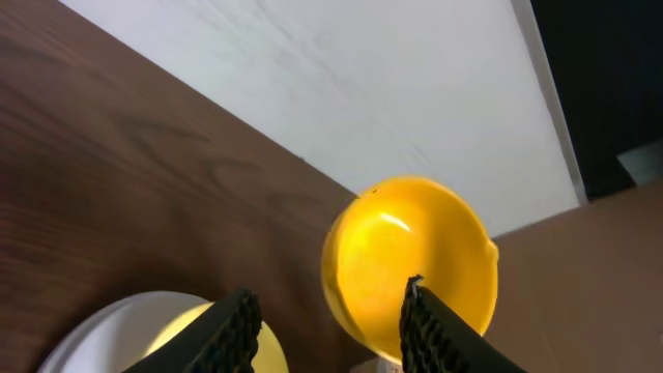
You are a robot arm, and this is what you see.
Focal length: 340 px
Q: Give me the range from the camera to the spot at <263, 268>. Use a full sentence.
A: The camera's distance to the spot at <263, 268> comes out to 39.0 centimeters.
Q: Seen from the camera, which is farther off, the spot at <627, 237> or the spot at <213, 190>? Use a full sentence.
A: Between the spot at <627, 237> and the spot at <213, 190>, the one lying at greater depth is the spot at <627, 237>.
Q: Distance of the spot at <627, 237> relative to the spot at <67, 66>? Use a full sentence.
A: The real-world distance between the spot at <67, 66> and the spot at <627, 237> is approximately 101.0 centimeters.
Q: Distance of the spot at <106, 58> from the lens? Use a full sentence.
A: From the lens, the spot at <106, 58> is about 33.6 centimeters away.
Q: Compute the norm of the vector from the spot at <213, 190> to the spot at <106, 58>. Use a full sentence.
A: distance from the spot at <213, 190> to the spot at <106, 58> is roughly 16.9 centimeters
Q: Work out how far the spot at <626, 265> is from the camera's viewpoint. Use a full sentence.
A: Seen from the camera, the spot at <626, 265> lies at a depth of 71.6 centimeters.
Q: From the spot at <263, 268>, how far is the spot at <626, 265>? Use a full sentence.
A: From the spot at <263, 268> to the spot at <626, 265> it is 78.4 centimeters.
